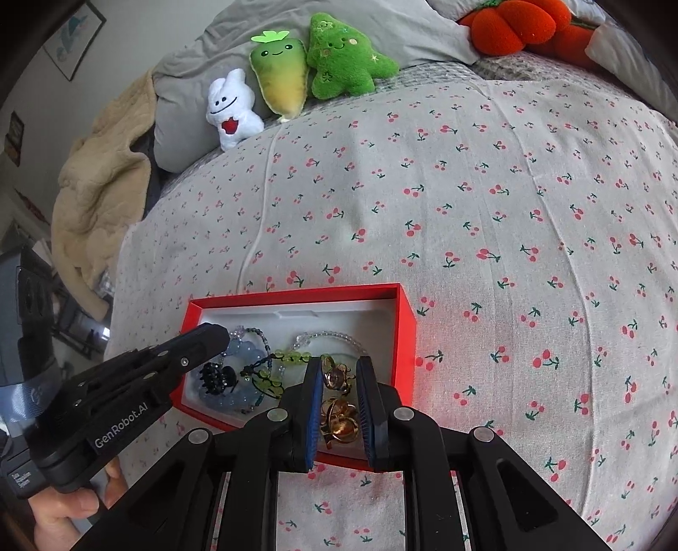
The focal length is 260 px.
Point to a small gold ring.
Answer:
[334, 374]

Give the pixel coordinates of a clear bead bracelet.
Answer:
[334,336]

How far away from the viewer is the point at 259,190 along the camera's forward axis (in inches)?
11.99

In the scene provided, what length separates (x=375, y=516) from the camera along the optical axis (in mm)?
120

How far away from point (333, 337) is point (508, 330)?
112 mm

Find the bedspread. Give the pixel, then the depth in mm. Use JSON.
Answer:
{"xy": [508, 211], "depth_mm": 176}

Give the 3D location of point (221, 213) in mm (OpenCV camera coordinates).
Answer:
(-168, -119, 328)

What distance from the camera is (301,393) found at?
8.7 cm

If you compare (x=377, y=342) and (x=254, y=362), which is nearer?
(x=377, y=342)

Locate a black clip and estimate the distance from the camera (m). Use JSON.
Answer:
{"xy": [216, 377], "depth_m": 0.165}

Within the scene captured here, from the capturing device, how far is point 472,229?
0.18 metres

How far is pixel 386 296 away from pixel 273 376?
0.273 ft

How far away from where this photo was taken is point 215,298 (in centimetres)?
18.6

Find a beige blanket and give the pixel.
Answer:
(98, 195)

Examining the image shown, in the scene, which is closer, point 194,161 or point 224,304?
point 224,304

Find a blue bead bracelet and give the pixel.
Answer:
(243, 352)

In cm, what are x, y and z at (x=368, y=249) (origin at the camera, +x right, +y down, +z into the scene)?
(2.2, -3.9, 20.9)

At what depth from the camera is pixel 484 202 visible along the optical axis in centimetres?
18.8

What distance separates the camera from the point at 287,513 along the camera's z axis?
5.49 inches

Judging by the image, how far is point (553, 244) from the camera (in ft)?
0.49

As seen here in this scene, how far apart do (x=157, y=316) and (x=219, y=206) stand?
18.6 centimetres

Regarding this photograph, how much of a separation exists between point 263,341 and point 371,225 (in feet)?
0.43

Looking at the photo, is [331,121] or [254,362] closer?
[254,362]
